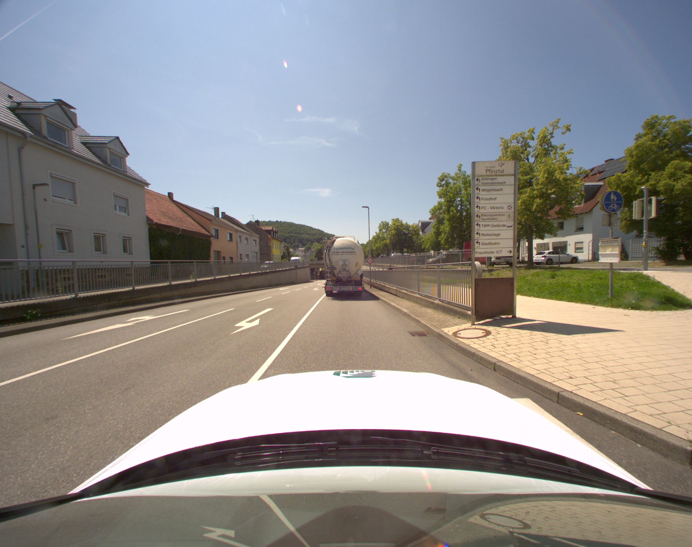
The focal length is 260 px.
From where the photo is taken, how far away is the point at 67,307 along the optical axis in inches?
345

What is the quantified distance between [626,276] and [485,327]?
802cm

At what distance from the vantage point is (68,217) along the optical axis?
48.4 feet

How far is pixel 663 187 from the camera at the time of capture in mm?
15318

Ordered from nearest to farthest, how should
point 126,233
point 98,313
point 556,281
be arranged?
point 98,313
point 556,281
point 126,233

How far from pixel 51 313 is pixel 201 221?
26485 mm

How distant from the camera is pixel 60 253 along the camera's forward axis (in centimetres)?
1424

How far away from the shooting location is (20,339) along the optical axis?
20.3ft

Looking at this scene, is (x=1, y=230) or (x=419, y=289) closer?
(x=419, y=289)

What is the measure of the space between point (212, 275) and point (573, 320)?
20.0 meters

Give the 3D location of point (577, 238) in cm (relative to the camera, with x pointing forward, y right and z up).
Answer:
(2997, 2620, 386)

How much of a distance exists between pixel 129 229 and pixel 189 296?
28.5ft

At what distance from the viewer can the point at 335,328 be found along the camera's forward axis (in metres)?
7.17

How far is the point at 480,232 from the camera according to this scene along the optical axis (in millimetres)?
6008

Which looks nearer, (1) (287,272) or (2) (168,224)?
(2) (168,224)

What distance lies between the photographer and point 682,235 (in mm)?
16305

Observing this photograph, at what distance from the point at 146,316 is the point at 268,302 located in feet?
17.7

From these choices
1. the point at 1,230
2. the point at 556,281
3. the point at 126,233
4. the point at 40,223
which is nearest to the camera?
the point at 556,281

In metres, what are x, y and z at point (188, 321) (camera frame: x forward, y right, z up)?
(8.24, -5.16, -1.57)

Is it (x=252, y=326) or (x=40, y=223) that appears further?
(x=40, y=223)

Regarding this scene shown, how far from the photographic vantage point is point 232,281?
72.8 ft

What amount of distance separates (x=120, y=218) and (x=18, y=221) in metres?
6.23

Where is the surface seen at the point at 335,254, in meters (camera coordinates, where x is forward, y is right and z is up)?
(15.43, -0.89, 1.02)
